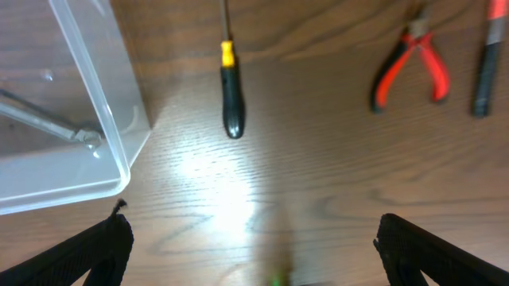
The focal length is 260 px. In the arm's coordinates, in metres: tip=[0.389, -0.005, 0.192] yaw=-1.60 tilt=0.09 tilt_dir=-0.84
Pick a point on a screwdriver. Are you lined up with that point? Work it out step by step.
Screwdriver: pixel (234, 110)
Spot straight below the gripper: (241, 112)
Error right in the picture ≈ -0.007 m
Error up in the picture ≈ 0.003 m
Picture right, in the arm's axes = (cos(yaw), sin(yaw)) = (cos(-1.60), sin(-1.60)) = (-0.029, -1.000)
Picture up, in the arm's axes = (-sin(yaw), cos(yaw)) = (1.000, -0.029)
Move = error right × picture right + error up × picture up = -0.007 × (-0.029, -1.000) + 0.003 × (1.000, -0.029) = (0.003, 0.007) m
Goal = tip + move = (0.389, -0.005) + (0.003, 0.007) = (0.392, 0.002) m
Length of the move = √(0.003² + 0.007²) = 0.008 m
Lined up (within 0.02 m)? 0.008 < 0.02, so yes
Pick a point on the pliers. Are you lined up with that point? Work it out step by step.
Pliers: pixel (416, 39)
Spot straight below the gripper: (241, 112)
Error right in the picture ≈ 0.173 m
Error up in the picture ≈ 0.072 m
Picture right, in the arm's axes = (cos(yaw), sin(yaw)) = (cos(-1.60), sin(-1.60)) = (-0.029, -1.000)
Picture up, in the arm's axes = (-sin(yaw), cos(yaw)) = (1.000, -0.029)
Move = error right × picture right + error up × picture up = 0.173 × (-0.029, -1.000) + 0.072 × (1.000, -0.029) = (0.067, -0.175) m
Goal = tip + move = (0.389, -0.005) + (0.067, -0.175) = (0.456, -0.180) m
Length of the move = √(0.067² + (-0.175)²) = 0.187 m
Lined up (within 0.02 m)? 0.187 ≥ 0.02, so no
